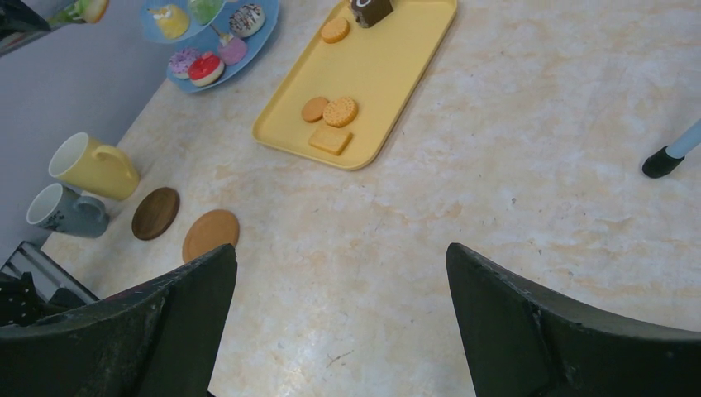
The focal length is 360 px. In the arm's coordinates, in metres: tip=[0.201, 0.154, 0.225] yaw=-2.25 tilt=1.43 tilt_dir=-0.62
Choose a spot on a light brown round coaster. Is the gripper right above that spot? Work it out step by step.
Light brown round coaster: at (212, 231)
Spot straight below the gripper: (436, 341)
Gap right in the picture ~ -0.282 m
Gap up in the picture ~ 0.158 m
Picture right, in the arm's axes = (cos(yaw), sin(yaw)) = (cos(-2.25), sin(-2.25)) = (-0.628, -0.778)
Picture up, in the arm's axes = (-sin(yaw), cos(yaw)) = (0.778, -0.628)
Move = gap right * picture right + gap up * picture up = -0.282 * (-0.628, -0.778) + 0.158 * (0.778, -0.628) = (0.300, 0.120) m
Goal = tip + move = (0.201, 0.154) + (0.300, 0.120) = (0.501, 0.274) m
Length of the move = sqrt(0.300**2 + 0.120**2) = 0.323 m
Lined up (within 0.02 m)? 0.323 >= 0.02, so no
